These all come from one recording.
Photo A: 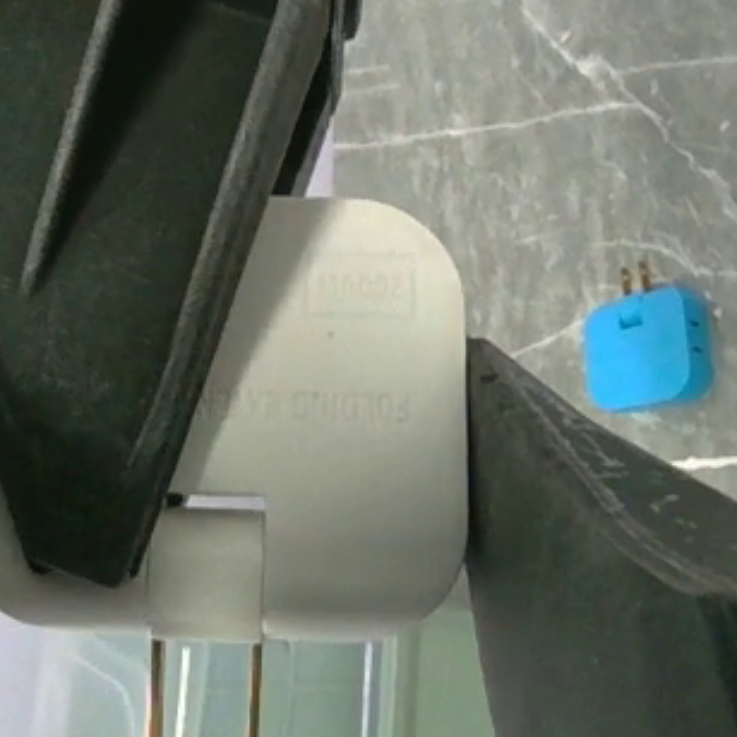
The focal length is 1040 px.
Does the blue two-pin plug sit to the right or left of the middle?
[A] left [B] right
[B]
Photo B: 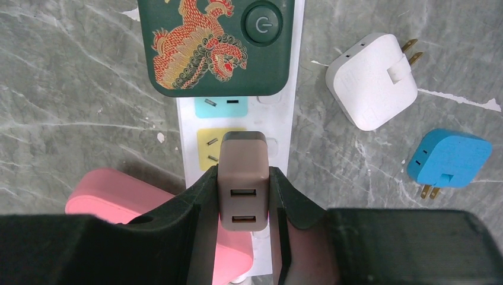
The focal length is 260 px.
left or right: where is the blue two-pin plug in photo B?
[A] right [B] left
[A]
